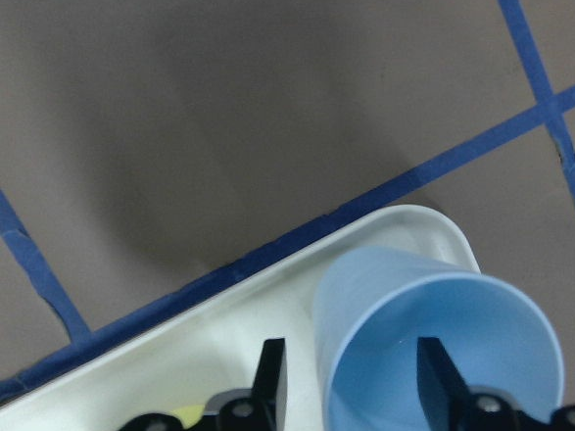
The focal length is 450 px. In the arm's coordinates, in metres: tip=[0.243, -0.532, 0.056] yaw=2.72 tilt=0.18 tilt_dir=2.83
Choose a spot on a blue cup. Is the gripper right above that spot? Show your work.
Blue cup: pixel (382, 297)
Where the gripper would land: (322, 311)
Error right in the image ≈ 0.009 m
Error up in the image ≈ 0.026 m
Image right, in the arm's axes = (cos(yaw), sin(yaw)) = (cos(2.72), sin(2.72)) = (-0.912, 0.409)
Image up, in the arm's axes = (-sin(yaw), cos(yaw)) = (-0.409, -0.912)
Move = error right * image right + error up * image up = 0.009 * (-0.912, 0.409) + 0.026 * (-0.409, -0.912) = (-0.019, -0.020) m
Target = tip + move = (0.243, -0.532) + (-0.019, -0.020) = (0.224, -0.552) m
Distance to move = sqrt((-0.019)^2 + (-0.020)^2) = 0.028 m
Lined up (within 0.02 m)? 0.028 >= 0.02, so no
